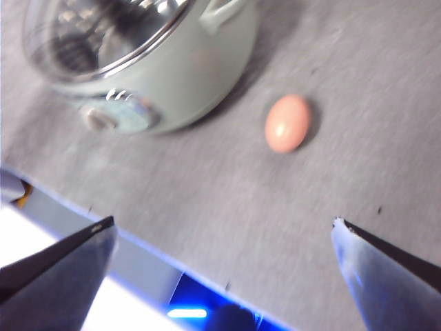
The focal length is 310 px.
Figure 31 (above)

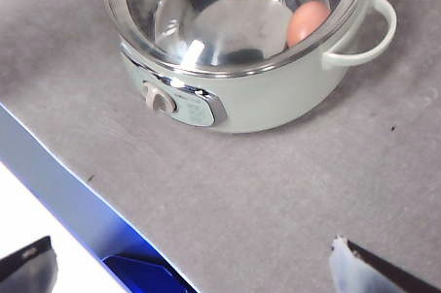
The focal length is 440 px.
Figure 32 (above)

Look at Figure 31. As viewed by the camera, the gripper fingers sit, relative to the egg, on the left.
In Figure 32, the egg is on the right.
